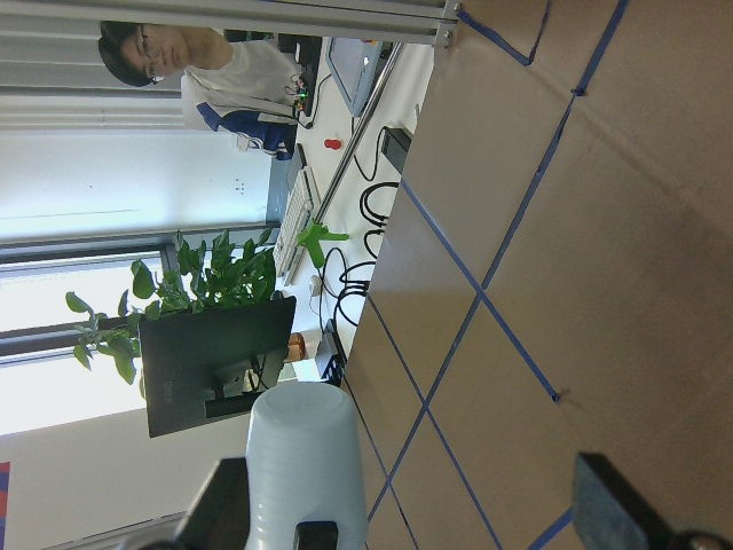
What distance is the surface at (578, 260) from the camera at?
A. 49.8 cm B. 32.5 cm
A.
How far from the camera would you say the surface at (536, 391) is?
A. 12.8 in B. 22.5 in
B.
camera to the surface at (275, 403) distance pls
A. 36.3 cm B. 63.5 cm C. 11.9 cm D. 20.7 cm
A.
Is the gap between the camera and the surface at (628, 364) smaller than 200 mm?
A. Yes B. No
B.
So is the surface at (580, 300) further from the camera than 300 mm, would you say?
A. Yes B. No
A.
